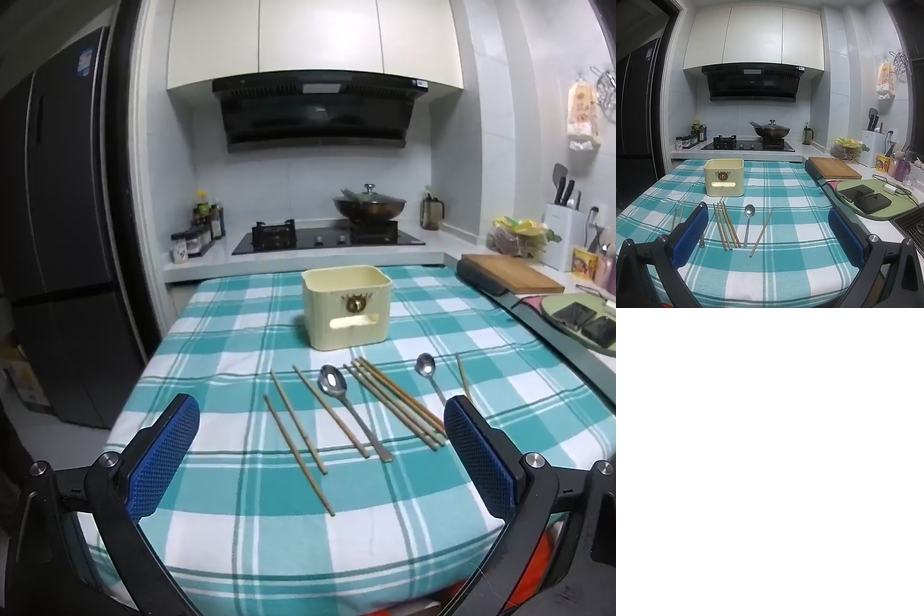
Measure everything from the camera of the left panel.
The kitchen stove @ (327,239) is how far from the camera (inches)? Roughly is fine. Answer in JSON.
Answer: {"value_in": 46}
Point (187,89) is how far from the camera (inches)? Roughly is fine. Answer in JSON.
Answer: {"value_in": 35}
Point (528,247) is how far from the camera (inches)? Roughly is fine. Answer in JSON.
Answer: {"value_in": 34}
